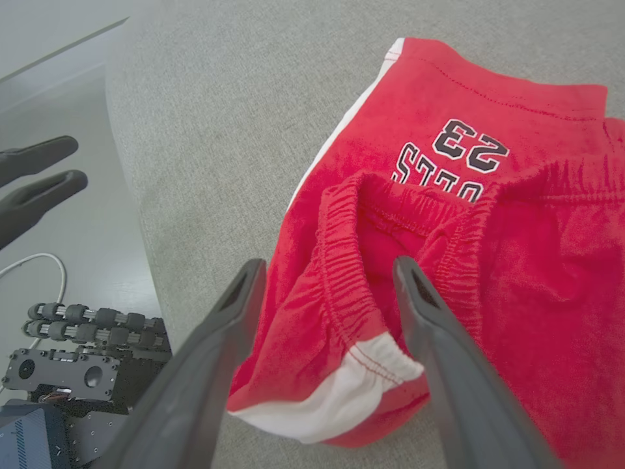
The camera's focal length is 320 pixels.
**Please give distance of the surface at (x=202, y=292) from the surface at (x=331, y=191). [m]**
0.112 metres

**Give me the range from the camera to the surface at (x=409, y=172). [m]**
0.163 metres

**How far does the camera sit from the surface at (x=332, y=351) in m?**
0.111 metres

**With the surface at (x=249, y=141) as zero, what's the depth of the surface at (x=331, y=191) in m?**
-0.090 metres

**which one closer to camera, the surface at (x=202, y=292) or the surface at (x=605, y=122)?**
The surface at (x=605, y=122)

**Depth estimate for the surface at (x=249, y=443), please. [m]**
0.160 metres

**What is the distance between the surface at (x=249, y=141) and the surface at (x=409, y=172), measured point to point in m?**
0.124 metres

